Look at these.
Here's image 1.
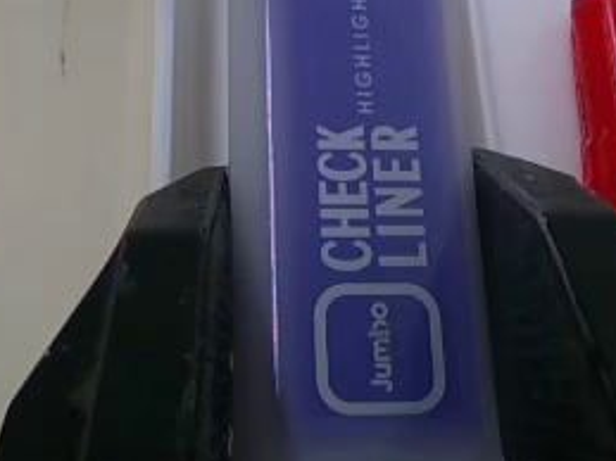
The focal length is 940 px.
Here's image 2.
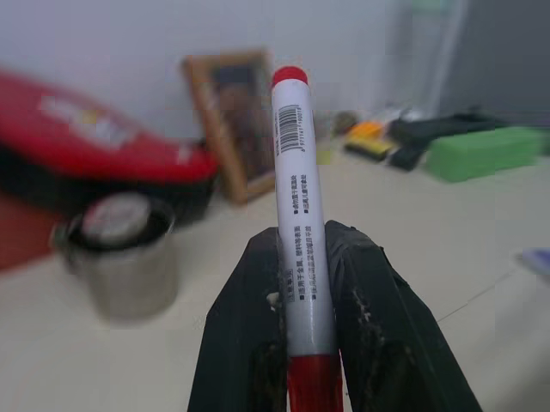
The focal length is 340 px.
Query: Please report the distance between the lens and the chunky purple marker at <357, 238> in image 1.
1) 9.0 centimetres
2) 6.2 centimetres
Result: 1) 9.0 centimetres
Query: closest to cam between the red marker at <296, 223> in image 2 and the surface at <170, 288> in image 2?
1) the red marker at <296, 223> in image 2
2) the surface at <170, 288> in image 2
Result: 1) the red marker at <296, 223> in image 2
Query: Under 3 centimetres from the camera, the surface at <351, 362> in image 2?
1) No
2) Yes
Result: 1) No
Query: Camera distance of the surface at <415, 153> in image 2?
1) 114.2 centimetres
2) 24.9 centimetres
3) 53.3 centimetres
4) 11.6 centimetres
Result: 3) 53.3 centimetres
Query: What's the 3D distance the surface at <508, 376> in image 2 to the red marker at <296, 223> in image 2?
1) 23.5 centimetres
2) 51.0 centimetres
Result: 1) 23.5 centimetres
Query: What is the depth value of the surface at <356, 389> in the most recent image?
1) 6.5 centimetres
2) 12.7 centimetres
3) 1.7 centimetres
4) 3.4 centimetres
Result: 1) 6.5 centimetres
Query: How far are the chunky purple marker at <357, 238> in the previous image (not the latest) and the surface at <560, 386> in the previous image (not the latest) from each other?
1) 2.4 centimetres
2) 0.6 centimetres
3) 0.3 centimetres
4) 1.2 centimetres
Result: 1) 2.4 centimetres
